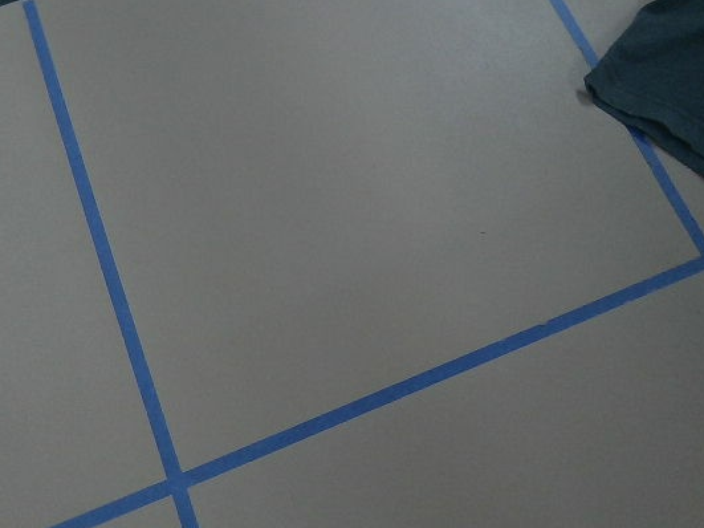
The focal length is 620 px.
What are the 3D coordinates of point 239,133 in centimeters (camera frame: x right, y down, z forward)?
(-8.6, -10.0, 46.6)

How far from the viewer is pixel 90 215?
44.4cm

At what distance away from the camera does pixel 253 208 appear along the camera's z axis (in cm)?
45.0

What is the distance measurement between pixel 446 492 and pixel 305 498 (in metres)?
0.09

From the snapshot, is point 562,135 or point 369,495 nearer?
point 369,495

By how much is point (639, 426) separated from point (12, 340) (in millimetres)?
430

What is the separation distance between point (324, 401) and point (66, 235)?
0.723 ft

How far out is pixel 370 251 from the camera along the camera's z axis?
0.45 m

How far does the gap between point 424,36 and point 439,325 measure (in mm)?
234

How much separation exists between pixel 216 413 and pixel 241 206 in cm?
14.8

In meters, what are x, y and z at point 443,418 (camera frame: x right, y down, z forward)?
(0.061, 0.103, 0.416)

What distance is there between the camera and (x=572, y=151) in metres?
0.47

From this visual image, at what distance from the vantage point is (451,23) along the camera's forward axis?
19.65 inches

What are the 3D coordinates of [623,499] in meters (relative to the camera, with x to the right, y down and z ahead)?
(0.176, 0.152, 0.407)

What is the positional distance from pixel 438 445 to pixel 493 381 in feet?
0.19

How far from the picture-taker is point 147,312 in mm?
427

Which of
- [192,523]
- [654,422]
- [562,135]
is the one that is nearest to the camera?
[192,523]

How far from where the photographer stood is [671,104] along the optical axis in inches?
18.96

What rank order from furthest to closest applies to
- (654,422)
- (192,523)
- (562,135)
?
(562,135) > (654,422) > (192,523)

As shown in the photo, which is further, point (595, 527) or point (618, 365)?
point (618, 365)

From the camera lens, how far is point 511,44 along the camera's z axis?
1.626ft

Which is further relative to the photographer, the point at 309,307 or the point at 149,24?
the point at 149,24

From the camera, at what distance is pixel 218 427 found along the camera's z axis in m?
0.41
